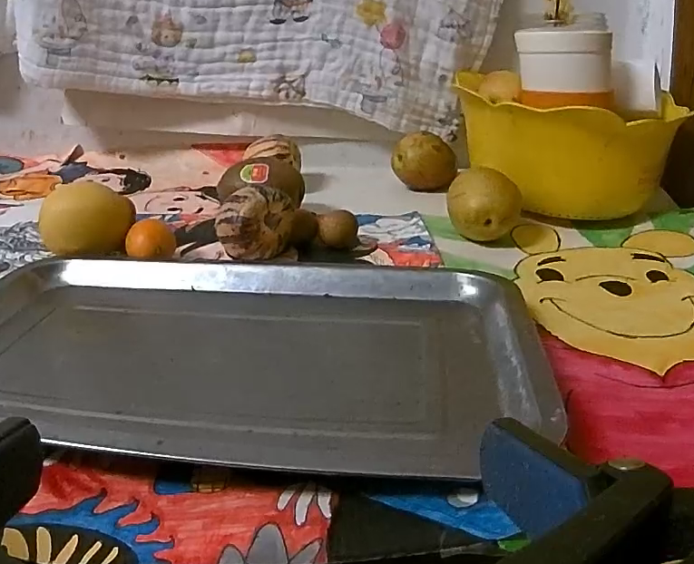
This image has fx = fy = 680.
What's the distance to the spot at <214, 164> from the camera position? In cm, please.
The spot at <214, 164> appears at a camera distance of 65.6 cm.
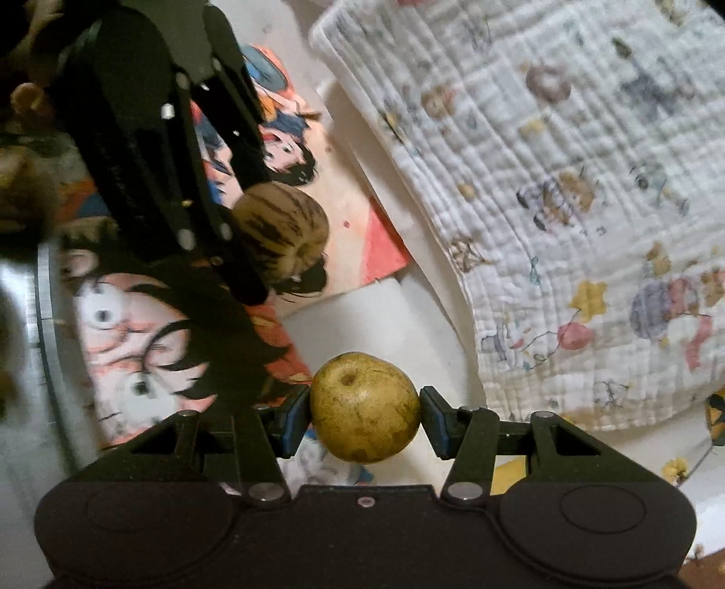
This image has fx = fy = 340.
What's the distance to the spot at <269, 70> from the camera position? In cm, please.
The spot at <269, 70> appears at a camera distance of 32.9 cm.
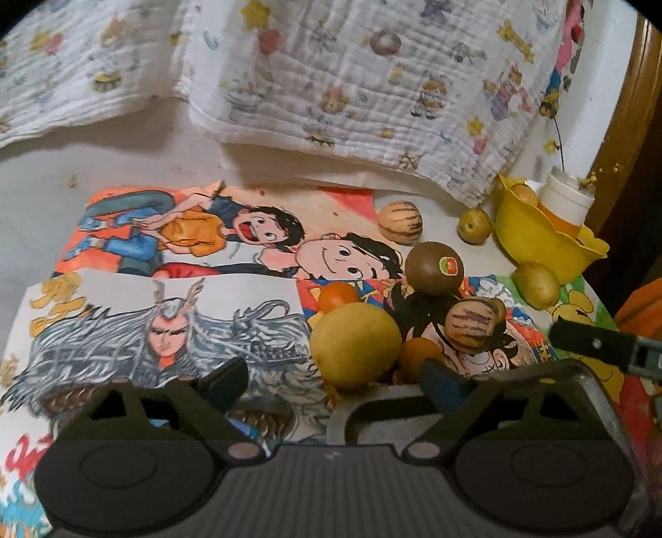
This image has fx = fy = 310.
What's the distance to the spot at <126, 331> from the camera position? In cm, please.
The spot at <126, 331> appears at a camera distance of 18.4 cm.
